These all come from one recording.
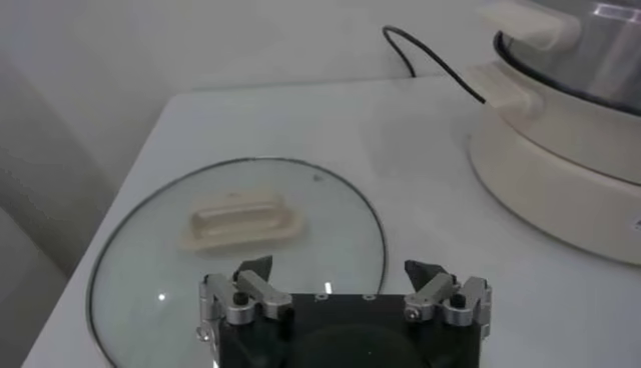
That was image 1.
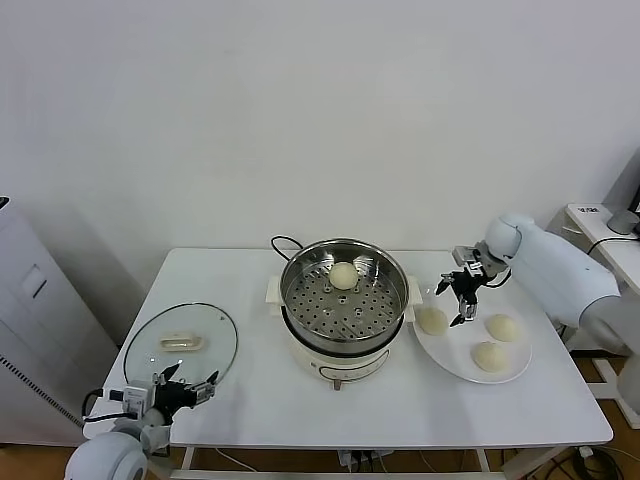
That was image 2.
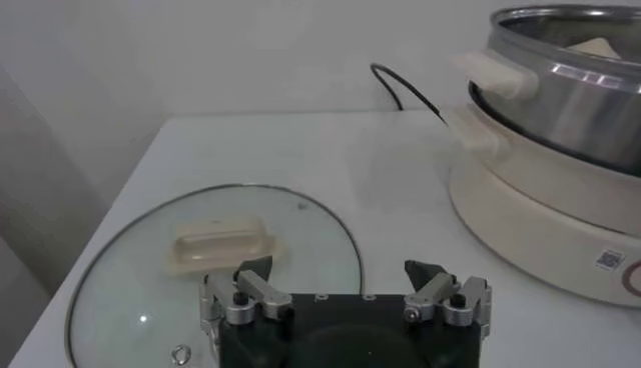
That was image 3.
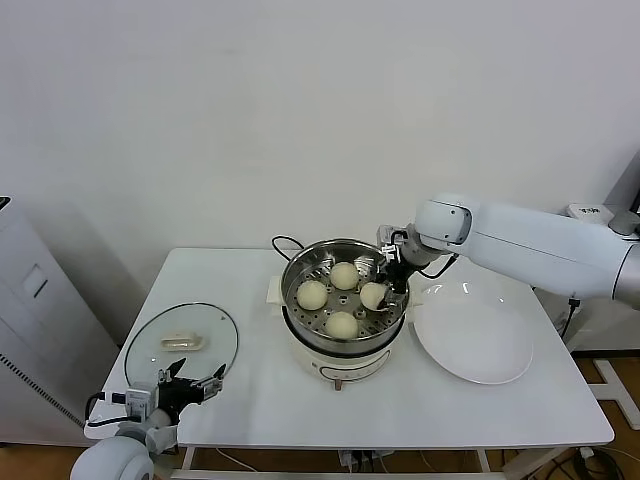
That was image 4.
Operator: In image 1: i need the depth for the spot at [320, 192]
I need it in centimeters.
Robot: 39.2 cm
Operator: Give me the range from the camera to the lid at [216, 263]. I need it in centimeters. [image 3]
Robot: 31.7 cm
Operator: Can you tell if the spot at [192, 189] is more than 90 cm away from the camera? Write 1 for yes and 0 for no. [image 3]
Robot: 0
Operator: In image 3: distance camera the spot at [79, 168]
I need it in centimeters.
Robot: 67.3 cm
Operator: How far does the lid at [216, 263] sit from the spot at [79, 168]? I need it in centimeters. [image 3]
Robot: 54.6 cm
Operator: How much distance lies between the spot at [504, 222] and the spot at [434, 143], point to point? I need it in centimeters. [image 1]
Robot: 15.6 cm
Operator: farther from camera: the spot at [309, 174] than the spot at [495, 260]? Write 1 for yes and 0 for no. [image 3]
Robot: 1
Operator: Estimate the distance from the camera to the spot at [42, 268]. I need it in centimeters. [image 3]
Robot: 82.3 cm
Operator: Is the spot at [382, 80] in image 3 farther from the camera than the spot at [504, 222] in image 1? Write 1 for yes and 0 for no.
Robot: 1
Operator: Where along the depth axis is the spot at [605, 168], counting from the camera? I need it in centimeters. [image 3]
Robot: 25.4 cm
